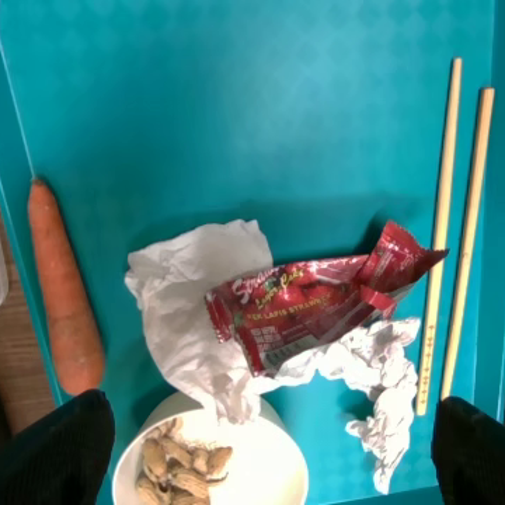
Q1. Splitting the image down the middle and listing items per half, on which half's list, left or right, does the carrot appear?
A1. Left.

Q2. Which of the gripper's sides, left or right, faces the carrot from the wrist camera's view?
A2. Left.

